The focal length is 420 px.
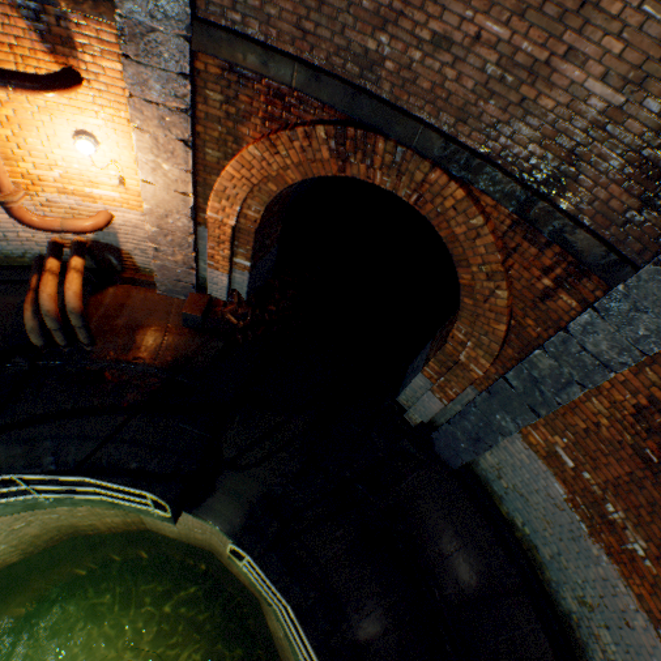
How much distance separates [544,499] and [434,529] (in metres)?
1.85

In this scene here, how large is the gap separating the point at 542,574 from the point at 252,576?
421 centimetres

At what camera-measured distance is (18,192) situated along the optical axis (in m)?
5.44

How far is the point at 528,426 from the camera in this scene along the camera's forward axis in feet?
18.1

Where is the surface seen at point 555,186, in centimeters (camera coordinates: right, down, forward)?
(214, -137, 381)

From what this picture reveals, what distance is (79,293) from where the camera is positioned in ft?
20.3

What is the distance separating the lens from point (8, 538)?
8.18m

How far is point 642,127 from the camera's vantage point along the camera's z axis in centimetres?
315

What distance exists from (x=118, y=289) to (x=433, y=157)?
574 centimetres

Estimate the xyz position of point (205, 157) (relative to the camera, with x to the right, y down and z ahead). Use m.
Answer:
(-1.56, -2.20, 5.34)

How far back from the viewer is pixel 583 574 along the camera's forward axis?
543cm

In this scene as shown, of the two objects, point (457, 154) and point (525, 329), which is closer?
point (457, 154)

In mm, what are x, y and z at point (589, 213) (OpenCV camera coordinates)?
(2425, -1093, 3735)

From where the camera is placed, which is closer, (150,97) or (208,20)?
(208,20)

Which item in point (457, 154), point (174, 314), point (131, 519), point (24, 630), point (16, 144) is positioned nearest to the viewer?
point (457, 154)

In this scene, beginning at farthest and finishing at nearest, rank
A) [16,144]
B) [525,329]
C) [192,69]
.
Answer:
1. [16,144]
2. [525,329]
3. [192,69]

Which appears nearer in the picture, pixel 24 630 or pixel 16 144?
pixel 16 144

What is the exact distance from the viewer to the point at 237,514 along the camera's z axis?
22.1 ft

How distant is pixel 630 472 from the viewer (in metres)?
4.52

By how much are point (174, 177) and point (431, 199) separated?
3.27m

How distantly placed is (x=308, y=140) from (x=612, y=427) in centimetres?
468

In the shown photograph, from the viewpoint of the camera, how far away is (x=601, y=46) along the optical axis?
3026 millimetres

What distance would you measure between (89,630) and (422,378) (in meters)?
14.4
